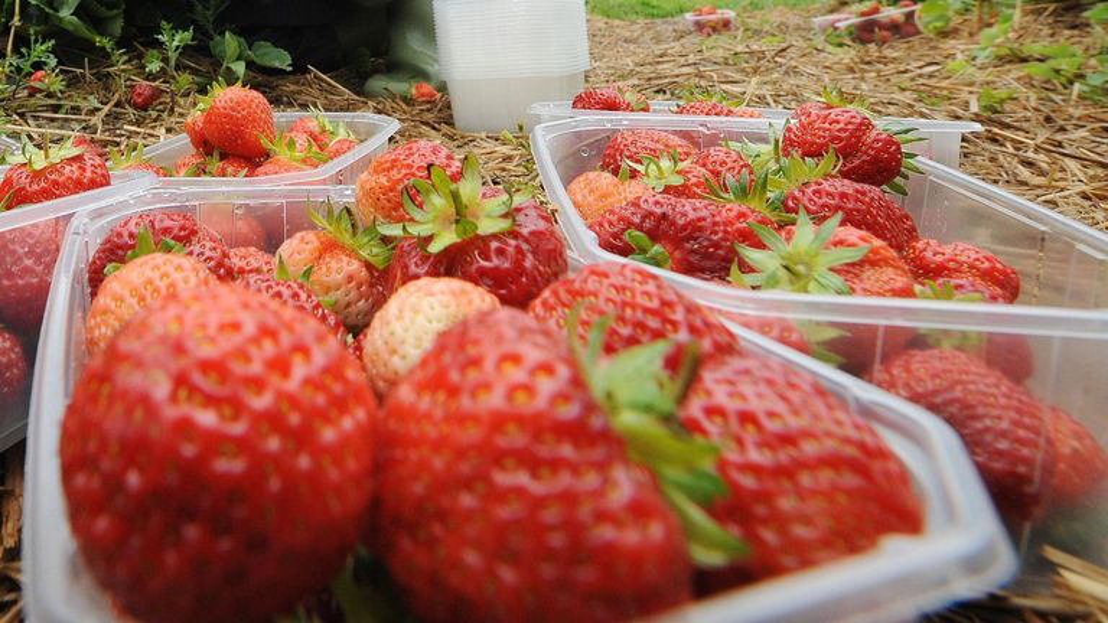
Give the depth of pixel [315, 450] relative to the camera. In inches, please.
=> 5.8in
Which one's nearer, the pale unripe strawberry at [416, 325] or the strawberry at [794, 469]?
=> The strawberry
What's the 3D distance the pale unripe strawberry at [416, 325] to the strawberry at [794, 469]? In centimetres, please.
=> 7.5cm
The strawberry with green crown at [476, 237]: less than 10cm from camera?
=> No
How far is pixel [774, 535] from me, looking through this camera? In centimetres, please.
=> 15.6cm
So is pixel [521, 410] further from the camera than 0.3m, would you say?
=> No
